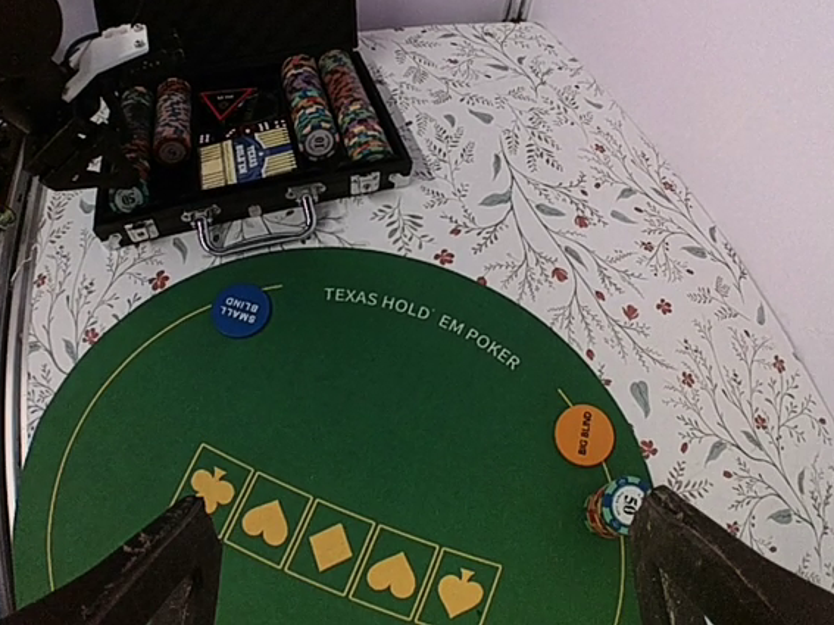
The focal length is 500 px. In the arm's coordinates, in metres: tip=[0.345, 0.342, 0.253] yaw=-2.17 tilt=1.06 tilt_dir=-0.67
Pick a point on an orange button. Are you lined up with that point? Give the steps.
Orange button: pixel (584, 434)
Where the gripper would land if lowered straight down: (380, 563)
Gap right in the image ≈ 0.153 m
Gap up in the image ≈ 0.089 m
Image right, in the arm's axes = (cos(yaw), sin(yaw)) = (cos(-2.17), sin(-2.17)) = (-0.564, -0.826)
Image up, in the arm's axes = (-sin(yaw), cos(yaw)) = (0.826, -0.564)
Move = gap right · image right + gap up · image up = 0.153 · (-0.564, -0.826) + 0.089 · (0.826, -0.564) = (-0.013, -0.177) m
Goal = tip + move = (0.345, 0.342) + (-0.013, -0.177) = (0.332, 0.165) m
Distance to move = √((-0.013)² + (-0.177)²) = 0.177 m
Lined up (within 0.02 m)? 0.177 ≥ 0.02, so no
